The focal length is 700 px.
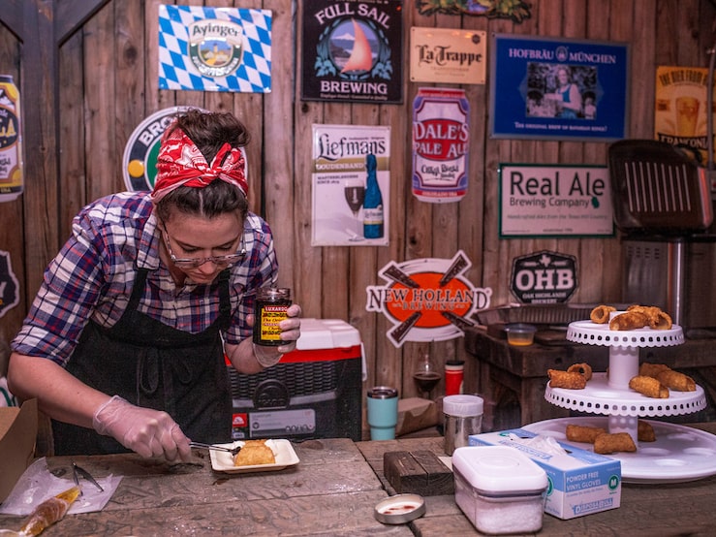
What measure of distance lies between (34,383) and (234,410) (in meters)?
1.30

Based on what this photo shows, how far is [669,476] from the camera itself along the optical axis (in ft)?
5.12

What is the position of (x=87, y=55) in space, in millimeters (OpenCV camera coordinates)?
(-1299, -1022, 3363)

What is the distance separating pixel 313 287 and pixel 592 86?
1.92 meters

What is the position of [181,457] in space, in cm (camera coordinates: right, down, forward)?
(-43, 46, 171)

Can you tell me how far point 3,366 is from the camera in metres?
3.27

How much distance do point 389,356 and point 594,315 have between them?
2.05 metres

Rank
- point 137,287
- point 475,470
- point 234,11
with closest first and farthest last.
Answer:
point 475,470, point 137,287, point 234,11

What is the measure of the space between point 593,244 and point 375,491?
2.81 metres

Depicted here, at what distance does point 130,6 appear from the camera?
339 centimetres

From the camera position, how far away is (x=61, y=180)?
3384 mm

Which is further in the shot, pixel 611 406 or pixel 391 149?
pixel 391 149

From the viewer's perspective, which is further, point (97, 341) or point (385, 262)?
point (385, 262)

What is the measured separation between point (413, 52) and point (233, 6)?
945mm

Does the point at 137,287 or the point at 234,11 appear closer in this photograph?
the point at 137,287

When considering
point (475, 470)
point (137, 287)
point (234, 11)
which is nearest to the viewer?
point (475, 470)

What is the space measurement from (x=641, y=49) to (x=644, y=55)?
1.5 inches

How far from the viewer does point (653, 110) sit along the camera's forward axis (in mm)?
4006

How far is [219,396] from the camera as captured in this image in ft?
8.42

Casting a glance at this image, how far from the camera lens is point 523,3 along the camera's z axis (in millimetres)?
3806

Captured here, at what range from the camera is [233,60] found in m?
3.50

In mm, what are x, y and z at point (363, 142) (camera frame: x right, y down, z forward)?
(30, -656, 3666)

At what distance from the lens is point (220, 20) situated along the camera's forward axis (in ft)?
11.4
